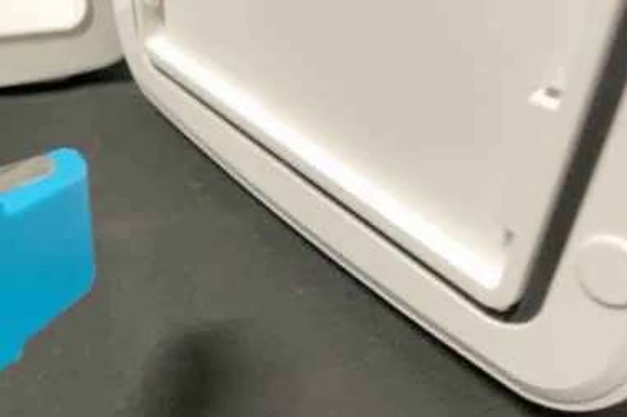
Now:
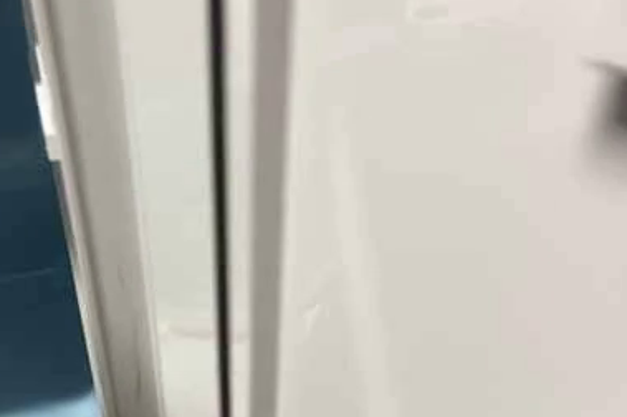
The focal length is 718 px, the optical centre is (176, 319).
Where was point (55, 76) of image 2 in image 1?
out of view
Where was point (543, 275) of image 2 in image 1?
out of view
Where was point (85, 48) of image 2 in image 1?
out of view
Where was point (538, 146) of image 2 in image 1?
out of view
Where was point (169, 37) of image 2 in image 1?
out of view
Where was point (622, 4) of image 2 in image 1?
out of view
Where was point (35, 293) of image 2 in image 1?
out of view
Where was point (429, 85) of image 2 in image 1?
out of view
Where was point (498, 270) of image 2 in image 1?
out of view
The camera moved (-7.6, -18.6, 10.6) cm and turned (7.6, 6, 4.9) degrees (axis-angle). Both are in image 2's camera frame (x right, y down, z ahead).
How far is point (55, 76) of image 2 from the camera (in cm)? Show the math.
Match in image 1: out of view, so can't triangulate
Depth by eye ≈ 14.5 cm
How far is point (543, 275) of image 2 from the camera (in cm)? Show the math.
Match in image 1: out of view, so can't triangulate
Depth by eye ≈ 8.6 cm
